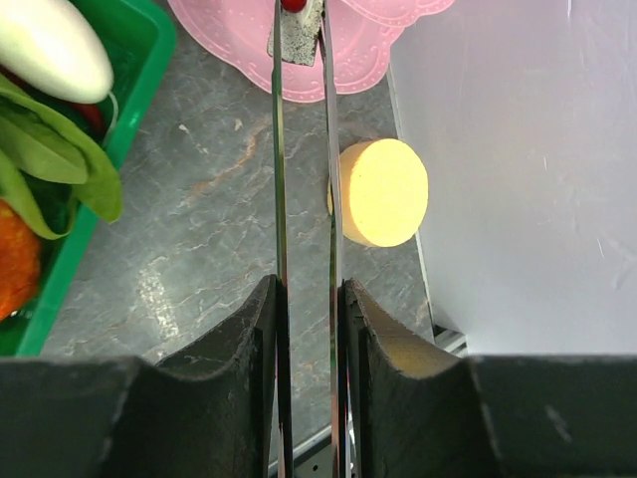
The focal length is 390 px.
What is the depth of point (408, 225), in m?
0.41
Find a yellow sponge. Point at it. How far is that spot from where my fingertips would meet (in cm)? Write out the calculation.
Where the fingertips would meet: at (311, 286), depth ≈ 14.9 cm
Yellow sponge: at (383, 174), depth ≈ 38.3 cm
Ahead = object depth - fingertip depth = 38.3 - 14.9 = 23.4 cm
Right of the fingertips ≈ 6.8 cm
Down from the fingertips ≈ -8.2 cm
Straight-line distance = √(ahead² + right² + down²) = √(23.4² + 6.8² + (-8.2)²) = 25.7 cm
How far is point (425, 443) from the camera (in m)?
0.04
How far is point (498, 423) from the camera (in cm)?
3.1
